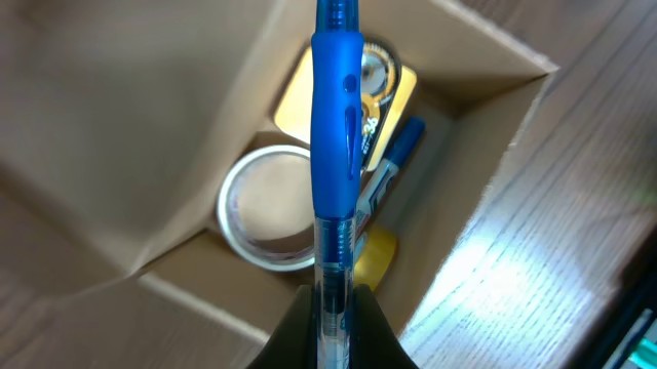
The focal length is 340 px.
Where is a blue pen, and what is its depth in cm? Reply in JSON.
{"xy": [336, 134], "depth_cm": 7.3}
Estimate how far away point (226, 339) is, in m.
0.267
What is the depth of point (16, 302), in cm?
25.3
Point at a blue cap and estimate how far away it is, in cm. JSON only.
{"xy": [404, 144], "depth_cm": 25.0}
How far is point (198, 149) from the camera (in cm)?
16.1
